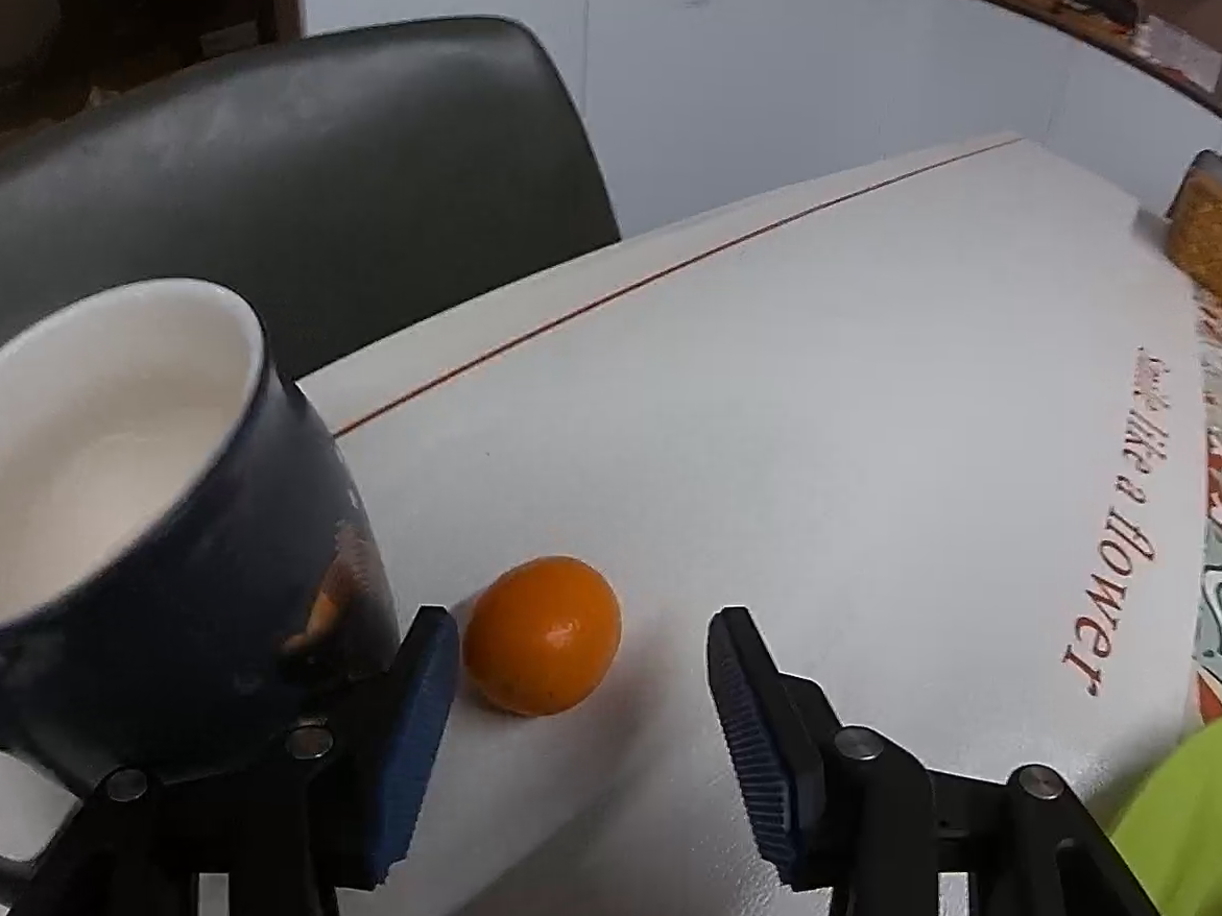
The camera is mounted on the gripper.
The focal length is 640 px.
Prompt: If the arm drove the camera straight at either of the small orange at column 540, row 643 or the dark mug at the same speed, which would leave more time to stop before impact?
Response: the small orange

Prompt: In photo terms, if a rope tied to the dark mug is pulled leftwards, does the dark mug move toward the centre or away from the centre?
Response: away from the centre

Prompt: If a function returns true when its first argument is nearer the camera, does `check(the dark mug, the small orange at column 540, row 643)` return true?
Response: yes

Prompt: The dark mug is not as close as the small orange at column 540, row 643 to which side edge of the photo, right or left?
Response: right

